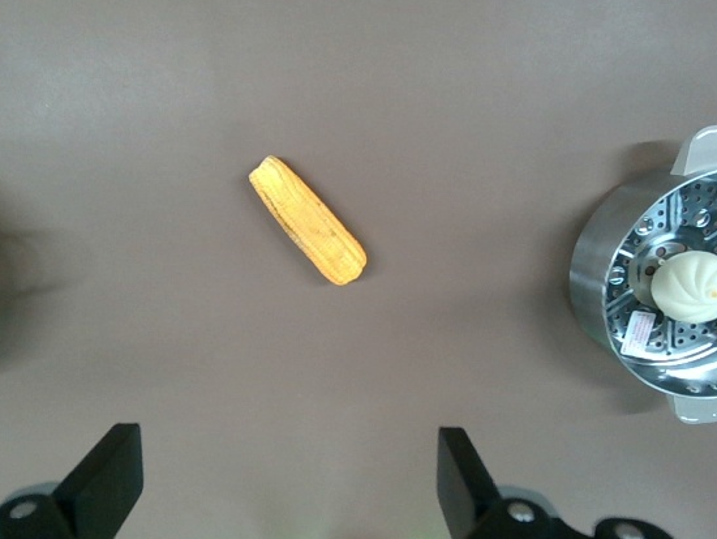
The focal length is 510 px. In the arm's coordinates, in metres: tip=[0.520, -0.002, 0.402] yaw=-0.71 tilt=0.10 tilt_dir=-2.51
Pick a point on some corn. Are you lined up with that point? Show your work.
Corn: at (291, 201)
Going straight down, the gripper lands at: (321, 240)
Error right in the picture ≈ -0.030 m
Error up in the picture ≈ 0.039 m
Picture right, in the arm's axes = (cos(yaw), sin(yaw)) = (cos(-0.71), sin(-0.71)) = (0.758, -0.652)
Picture up, in the arm's axes = (-sin(yaw), cos(yaw)) = (0.652, 0.758)
Move = error right × picture right + error up × picture up = -0.030 × (0.758, -0.652) + 0.039 × (0.652, 0.758) = (0.003, 0.049) m
Goal = tip + move = (0.520, -0.002) + (0.003, 0.049) = (0.523, 0.047) m
Distance to move = √(0.003² + 0.049²) = 0.049 m
Lined up (within 0.02 m)? 0.049 ≥ 0.02, so no
